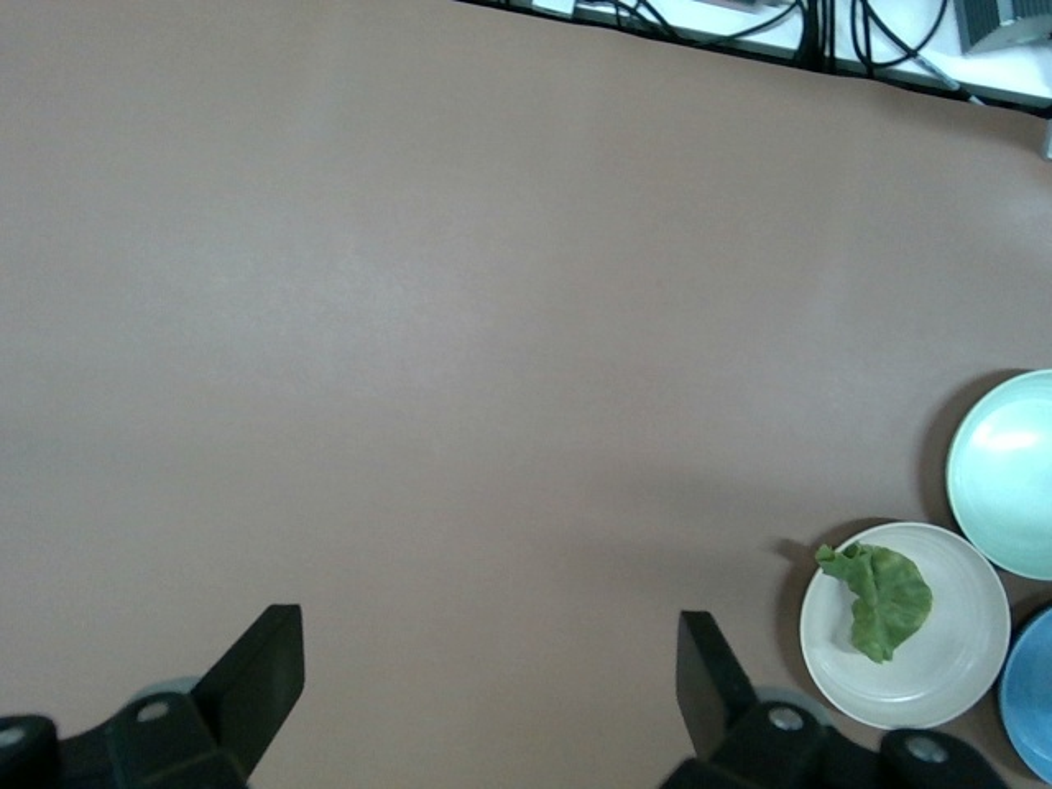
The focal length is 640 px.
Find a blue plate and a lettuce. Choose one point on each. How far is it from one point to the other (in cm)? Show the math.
Blue plate: at (998, 464), depth: about 60.9 cm
Lettuce: at (893, 607), depth: about 60.8 cm
Gap across the image: about 17.1 cm
Depth gap = 60.9 - 60.8 = 0.1 cm
Total distance = sqrt(gap across the image^2 + depth gap^2) = sqrt(17.1^2 + 0.1^2) = 17.1 cm
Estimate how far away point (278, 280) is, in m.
0.609
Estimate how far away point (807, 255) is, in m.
0.612
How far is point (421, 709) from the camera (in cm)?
61.9
